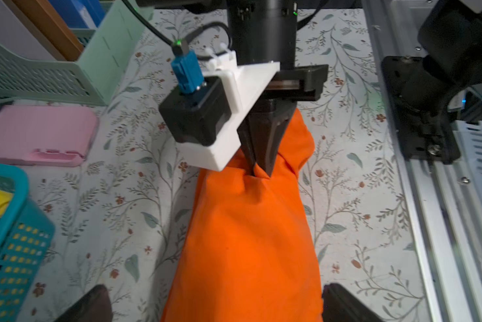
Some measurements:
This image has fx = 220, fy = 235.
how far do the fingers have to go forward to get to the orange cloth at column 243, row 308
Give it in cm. 4.5 cm
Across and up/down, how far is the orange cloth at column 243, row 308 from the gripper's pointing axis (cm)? right 2.3 cm; down 8.1 cm
